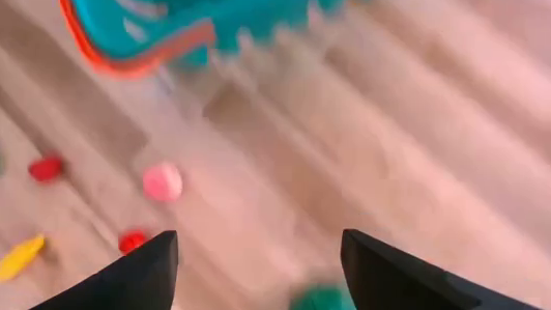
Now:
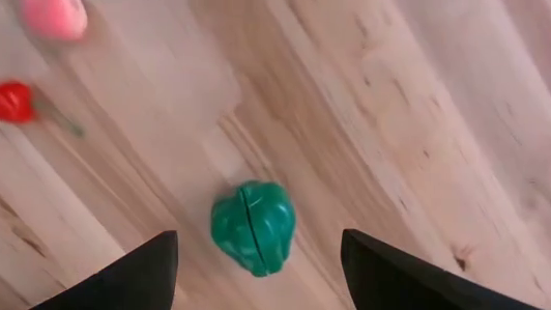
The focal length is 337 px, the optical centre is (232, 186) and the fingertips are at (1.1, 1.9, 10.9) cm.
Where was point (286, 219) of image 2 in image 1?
out of view
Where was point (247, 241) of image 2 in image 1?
out of view
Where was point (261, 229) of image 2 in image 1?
out of view
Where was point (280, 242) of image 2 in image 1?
out of view
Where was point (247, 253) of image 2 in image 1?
out of view
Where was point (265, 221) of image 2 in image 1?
out of view
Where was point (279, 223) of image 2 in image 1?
out of view
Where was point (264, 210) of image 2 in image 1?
[329, 309]
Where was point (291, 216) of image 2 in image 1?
out of view
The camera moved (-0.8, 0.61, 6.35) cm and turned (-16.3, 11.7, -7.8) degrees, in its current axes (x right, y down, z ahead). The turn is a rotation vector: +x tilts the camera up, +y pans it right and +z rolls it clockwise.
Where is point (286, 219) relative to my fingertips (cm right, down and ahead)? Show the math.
Match in image 1: out of view, so can't triangulate
Depth ≈ 18.1 cm
Right of the camera = (x - centre x) * depth / focal length = (286 - 232) * 18.1 / 337 = 2.9 cm
Down from the camera = (y - centre y) * depth / focal length = (219 - 186) * 18.1 / 337 = 1.8 cm
Offset = (right, down, depth) - fingertips = (2.9, 1.8, 18.1) - (1.1, 1.9, 10.9) = (1.8, -0.1, 7.2) cm
If I closed now, would that point be between the fingertips? no
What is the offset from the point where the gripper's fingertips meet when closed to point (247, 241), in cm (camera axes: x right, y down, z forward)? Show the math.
Match in image 1: out of view, so can't triangulate
Depth ≈ 17.9 cm
Right of the camera = (x - centre x) * depth / focal length = (247 - 232) * 17.9 / 337 = 0.8 cm
Down from the camera = (y - centre y) * depth / focal length = (241 - 186) * 17.9 / 337 = 2.9 cm
Offset = (right, down, depth) - fingertips = (0.8, 2.9, 17.9) - (1.1, 1.9, 10.9) = (-0.3, 1.0, 7.0) cm
If I closed now, would that point be between the fingertips? no
